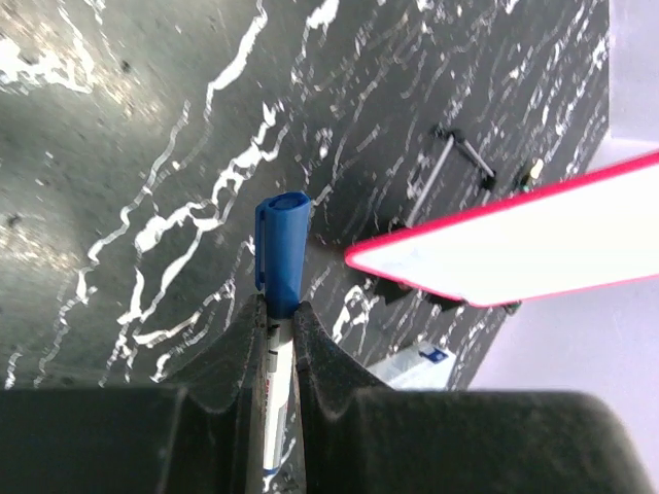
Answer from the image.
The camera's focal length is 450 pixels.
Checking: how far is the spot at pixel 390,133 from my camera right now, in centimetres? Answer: Depth: 35.4 cm.
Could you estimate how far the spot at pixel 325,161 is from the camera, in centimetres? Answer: It's roughly 30.7 cm from the lens.
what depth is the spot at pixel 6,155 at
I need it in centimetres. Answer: Around 16.3 cm.
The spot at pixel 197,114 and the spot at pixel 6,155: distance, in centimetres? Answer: My estimate is 8.9 cm.
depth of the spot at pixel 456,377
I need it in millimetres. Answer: That's 756 mm.
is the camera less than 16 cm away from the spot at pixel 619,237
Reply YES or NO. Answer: NO.
